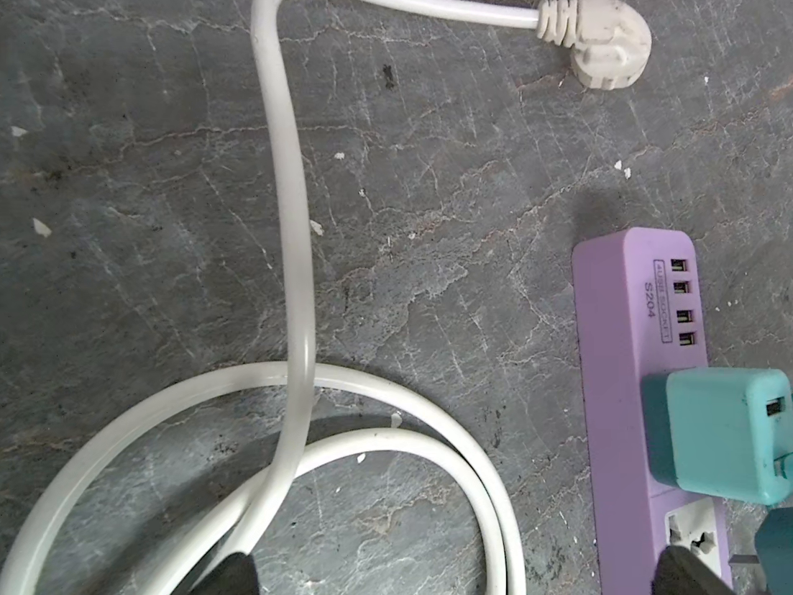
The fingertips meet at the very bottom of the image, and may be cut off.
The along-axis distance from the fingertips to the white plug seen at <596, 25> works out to 17 centimeters.
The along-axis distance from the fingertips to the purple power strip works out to 12 centimeters.
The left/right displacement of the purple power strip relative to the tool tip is 8 centimeters to the right.
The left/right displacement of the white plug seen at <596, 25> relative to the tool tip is 6 centimeters to the right.
